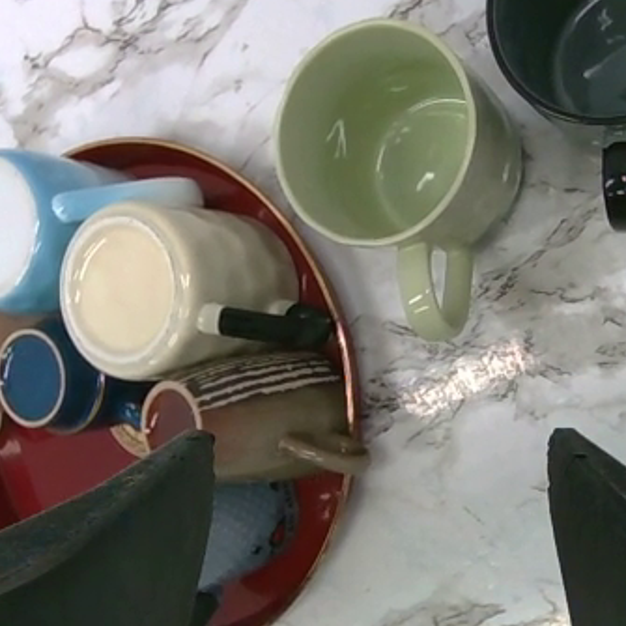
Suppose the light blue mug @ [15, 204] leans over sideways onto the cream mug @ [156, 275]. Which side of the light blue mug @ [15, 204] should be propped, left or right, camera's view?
right

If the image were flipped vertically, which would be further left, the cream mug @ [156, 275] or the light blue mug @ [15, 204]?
the light blue mug

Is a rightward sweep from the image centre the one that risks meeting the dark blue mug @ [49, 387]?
no

